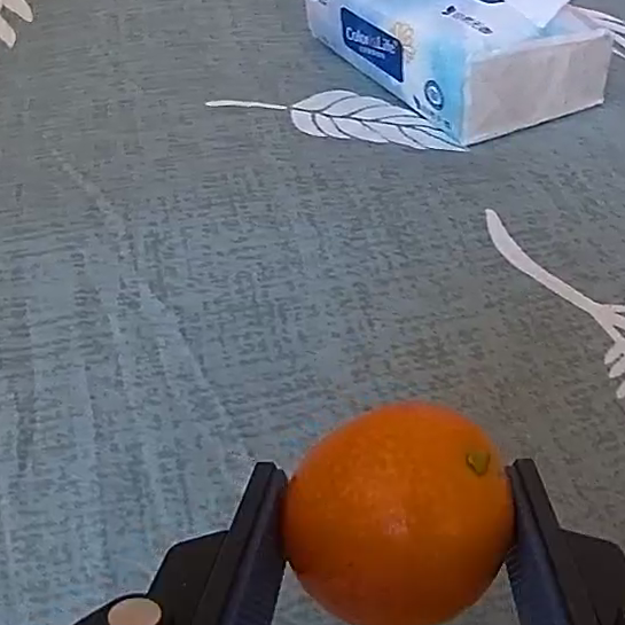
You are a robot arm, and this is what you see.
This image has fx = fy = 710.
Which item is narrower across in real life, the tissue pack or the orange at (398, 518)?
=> the orange
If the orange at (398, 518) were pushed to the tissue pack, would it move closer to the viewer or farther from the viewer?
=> farther
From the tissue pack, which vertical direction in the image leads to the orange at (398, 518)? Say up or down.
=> down
